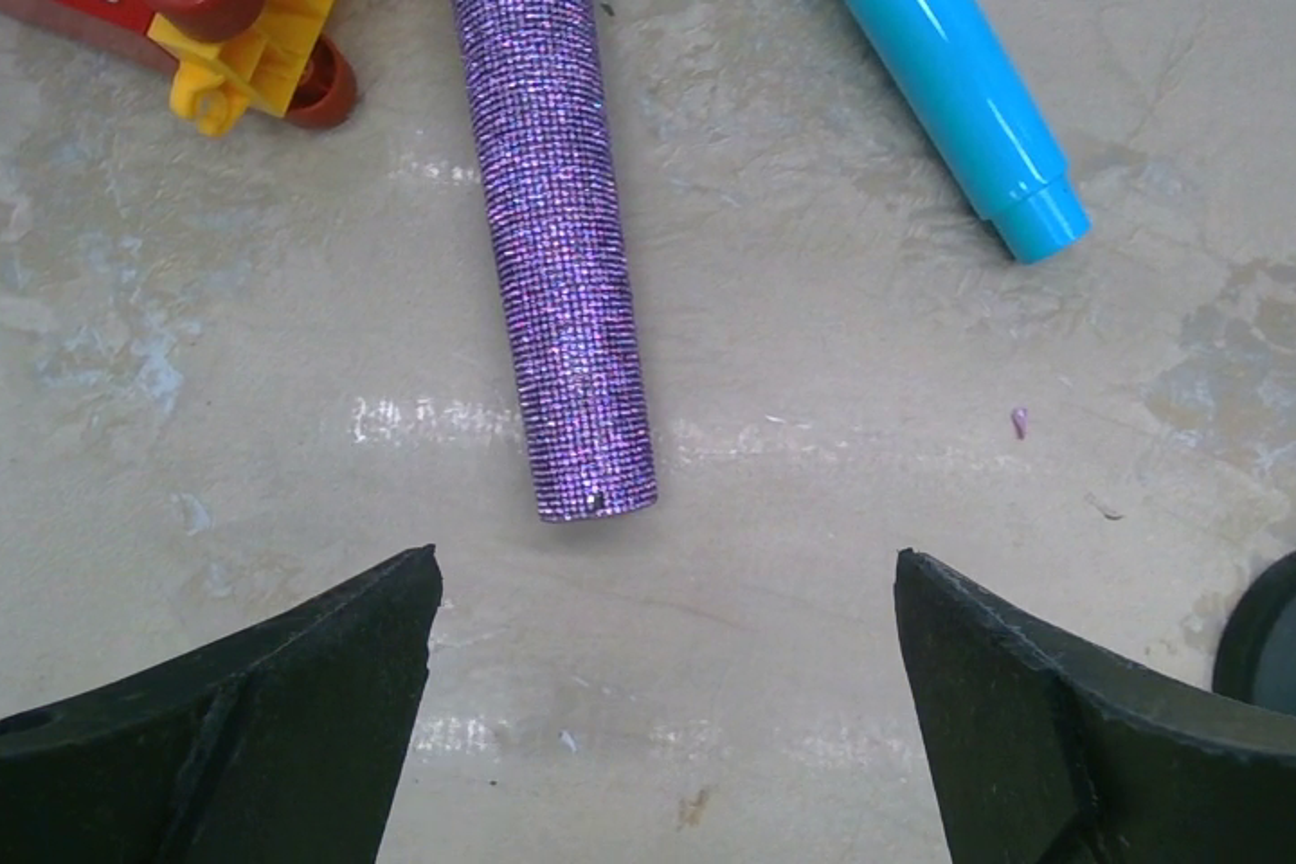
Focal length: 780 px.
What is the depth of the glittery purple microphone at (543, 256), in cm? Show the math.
Physical size ≈ 3.6 cm
Edges: (498, 262), (623, 246)
Size in pixels = √((623 - 498)² + (262 - 246)²) = 126 px
Depth = focal length × physical size / size in pixels = 780 × 3.6 / 126 = 22.3 cm
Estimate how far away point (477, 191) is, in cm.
25.0
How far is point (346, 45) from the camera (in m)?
0.246
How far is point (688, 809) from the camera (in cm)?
25.3
